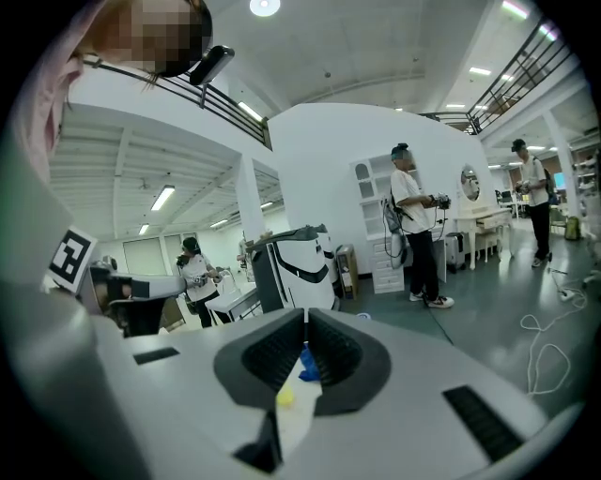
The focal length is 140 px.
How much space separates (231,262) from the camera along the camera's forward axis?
213.87 inches

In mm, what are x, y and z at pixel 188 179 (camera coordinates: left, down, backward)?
(2286, -1132, -2129)

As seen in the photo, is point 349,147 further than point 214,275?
Yes

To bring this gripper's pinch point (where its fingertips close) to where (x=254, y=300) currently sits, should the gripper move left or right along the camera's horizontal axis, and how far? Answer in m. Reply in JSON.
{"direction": "left", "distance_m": 0.619}

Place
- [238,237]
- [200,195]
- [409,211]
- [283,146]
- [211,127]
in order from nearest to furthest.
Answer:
[409,211], [211,127], [283,146], [200,195], [238,237]

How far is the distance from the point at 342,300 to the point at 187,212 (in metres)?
4.637

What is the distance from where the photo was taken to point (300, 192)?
2.440 meters

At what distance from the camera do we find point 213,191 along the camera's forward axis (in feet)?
8.866

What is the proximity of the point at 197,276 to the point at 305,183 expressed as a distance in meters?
2.145

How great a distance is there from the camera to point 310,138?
224.3 cm

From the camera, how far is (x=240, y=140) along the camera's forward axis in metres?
1.748

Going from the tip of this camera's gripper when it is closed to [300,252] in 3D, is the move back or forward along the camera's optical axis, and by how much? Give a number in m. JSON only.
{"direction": "forward", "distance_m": 1.044}

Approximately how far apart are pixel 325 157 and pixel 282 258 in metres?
1.932

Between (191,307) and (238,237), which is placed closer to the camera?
(191,307)

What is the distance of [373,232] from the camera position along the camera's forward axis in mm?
1953

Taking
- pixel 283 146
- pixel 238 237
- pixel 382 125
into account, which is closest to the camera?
pixel 382 125

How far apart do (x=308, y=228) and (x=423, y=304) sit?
147.1cm

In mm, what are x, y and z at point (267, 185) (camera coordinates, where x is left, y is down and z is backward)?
(1126, -1504, -3774)

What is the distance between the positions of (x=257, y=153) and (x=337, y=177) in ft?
4.582

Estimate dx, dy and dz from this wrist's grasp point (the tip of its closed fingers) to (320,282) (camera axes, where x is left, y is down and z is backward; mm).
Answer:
(-127, 338, -1091)

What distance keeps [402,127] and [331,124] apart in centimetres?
119.8

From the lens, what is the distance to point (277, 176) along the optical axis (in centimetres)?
280.2

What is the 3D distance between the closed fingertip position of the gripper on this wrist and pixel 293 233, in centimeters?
107.8

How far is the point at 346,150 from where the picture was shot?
2.043 meters

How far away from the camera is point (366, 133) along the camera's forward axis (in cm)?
189.0

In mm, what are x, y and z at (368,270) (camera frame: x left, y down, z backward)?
(-1004, 529, -2162)

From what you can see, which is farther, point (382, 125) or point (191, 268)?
point (382, 125)
